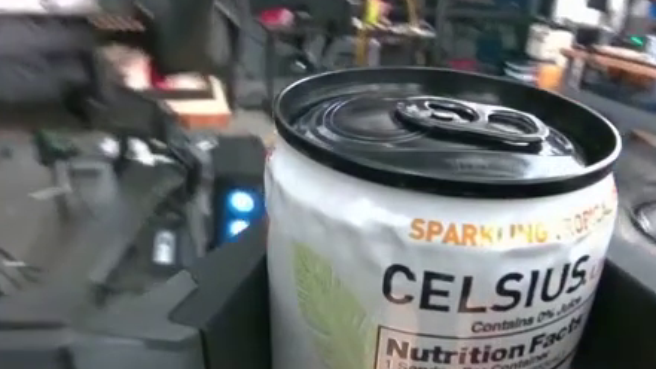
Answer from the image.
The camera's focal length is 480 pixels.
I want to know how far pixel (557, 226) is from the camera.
2.4 inches
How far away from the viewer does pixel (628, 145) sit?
126.6 inches
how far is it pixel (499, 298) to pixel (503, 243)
0.3 inches
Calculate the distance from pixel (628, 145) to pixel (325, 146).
150.3 inches
